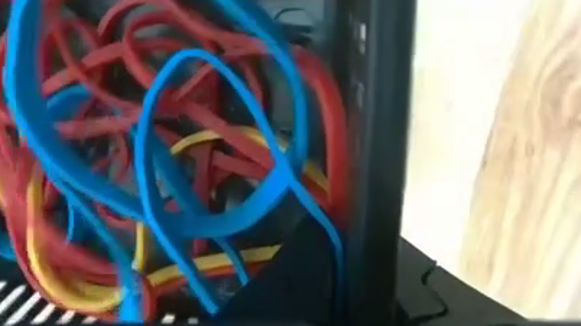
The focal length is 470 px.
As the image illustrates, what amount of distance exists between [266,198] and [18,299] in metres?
0.134

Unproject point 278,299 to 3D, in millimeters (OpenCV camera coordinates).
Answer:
(-2, 18, 64)

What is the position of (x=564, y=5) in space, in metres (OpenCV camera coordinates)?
(0.085, -0.049, 0.141)

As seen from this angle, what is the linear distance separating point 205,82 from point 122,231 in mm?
59

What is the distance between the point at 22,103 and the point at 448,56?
0.134 m

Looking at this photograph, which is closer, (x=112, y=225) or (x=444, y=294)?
(x=444, y=294)

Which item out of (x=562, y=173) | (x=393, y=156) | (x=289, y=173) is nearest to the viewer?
(x=393, y=156)

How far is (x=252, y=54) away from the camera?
144 mm

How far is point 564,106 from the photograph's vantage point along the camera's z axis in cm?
14.8

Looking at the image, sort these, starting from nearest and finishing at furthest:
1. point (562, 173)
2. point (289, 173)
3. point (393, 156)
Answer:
point (393, 156) → point (289, 173) → point (562, 173)

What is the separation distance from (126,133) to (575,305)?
16.7 cm

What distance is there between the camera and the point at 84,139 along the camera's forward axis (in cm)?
15.9

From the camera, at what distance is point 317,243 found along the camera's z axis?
0.277 ft

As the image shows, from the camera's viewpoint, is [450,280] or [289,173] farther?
[289,173]

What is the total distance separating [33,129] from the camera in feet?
0.460

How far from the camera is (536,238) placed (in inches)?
6.31

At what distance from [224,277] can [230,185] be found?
0.099 ft

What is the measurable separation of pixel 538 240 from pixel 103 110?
15.6 centimetres

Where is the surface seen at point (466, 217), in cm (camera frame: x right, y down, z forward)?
(6.2, 1.9, 16.4)

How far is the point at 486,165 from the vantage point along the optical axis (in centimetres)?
15.8

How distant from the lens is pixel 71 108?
0.158 meters

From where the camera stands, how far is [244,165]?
0.152 meters
